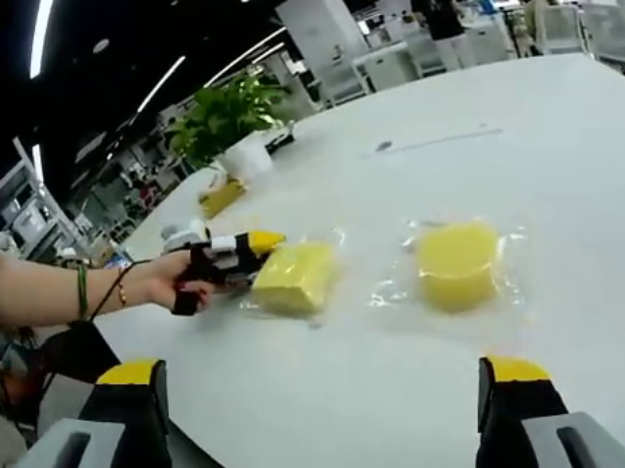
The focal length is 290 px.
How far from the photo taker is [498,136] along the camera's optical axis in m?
0.382

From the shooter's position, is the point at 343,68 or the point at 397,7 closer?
the point at 343,68

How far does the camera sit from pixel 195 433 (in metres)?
0.246

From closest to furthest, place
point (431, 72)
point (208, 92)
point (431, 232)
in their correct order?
point (431, 232) < point (208, 92) < point (431, 72)

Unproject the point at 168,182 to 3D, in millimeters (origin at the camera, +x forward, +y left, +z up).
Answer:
(5341, 3014, 1074)

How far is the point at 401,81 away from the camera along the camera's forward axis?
106.37 inches

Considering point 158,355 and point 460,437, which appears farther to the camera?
point 158,355

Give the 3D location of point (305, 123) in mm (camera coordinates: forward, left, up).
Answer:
(1176, 32, 482)

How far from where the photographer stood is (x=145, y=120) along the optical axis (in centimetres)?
507.3

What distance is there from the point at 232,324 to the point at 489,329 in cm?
31.5

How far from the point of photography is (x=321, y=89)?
336.9 centimetres

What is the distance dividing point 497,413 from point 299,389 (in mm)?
216

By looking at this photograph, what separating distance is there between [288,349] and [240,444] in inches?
4.59

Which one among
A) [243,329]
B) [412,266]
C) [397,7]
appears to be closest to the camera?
[412,266]

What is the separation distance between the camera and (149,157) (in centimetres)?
531.1

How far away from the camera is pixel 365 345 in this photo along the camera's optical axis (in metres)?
0.245

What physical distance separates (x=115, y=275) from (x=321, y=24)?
5.663 m

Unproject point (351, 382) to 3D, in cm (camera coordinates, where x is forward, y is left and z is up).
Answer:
(22.2, -3.3, -12.9)

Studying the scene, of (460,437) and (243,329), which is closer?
(460,437)

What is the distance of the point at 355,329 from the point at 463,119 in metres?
0.479

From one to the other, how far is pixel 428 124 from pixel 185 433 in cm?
68.6

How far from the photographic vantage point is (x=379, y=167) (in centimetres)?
50.2

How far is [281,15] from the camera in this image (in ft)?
14.097
